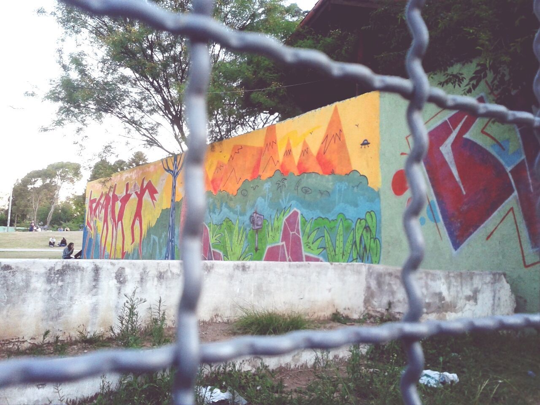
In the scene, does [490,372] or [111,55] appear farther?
[111,55]

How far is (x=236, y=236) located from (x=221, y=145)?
204cm

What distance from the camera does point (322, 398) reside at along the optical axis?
2.53 m

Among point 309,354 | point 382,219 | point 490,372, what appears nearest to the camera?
point 490,372

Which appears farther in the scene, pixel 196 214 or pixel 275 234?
pixel 275 234

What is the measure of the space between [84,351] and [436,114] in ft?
15.3

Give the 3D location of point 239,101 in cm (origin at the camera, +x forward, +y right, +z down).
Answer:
(959, -68, -224)

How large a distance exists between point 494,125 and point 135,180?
9326mm

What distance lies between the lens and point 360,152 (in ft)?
20.2

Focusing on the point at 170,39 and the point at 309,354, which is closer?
the point at 309,354

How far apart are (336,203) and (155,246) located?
18.7 ft

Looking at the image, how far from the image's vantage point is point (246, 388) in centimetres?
281

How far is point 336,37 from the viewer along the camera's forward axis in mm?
8656

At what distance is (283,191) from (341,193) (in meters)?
1.30

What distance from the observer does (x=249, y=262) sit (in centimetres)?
408

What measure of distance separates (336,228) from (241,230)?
2393mm

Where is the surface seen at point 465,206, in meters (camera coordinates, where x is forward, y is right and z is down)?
(5.01, 2.27, 0.04)

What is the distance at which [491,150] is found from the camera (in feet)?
15.9

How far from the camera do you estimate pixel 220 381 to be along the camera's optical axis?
2.86 metres

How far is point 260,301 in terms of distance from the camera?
3988 mm

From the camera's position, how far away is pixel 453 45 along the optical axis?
5.12m

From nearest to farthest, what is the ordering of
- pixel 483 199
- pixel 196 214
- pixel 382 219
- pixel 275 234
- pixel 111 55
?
pixel 196 214
pixel 483 199
pixel 382 219
pixel 275 234
pixel 111 55

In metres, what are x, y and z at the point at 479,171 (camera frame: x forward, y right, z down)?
(4.94, 2.40, -0.35)
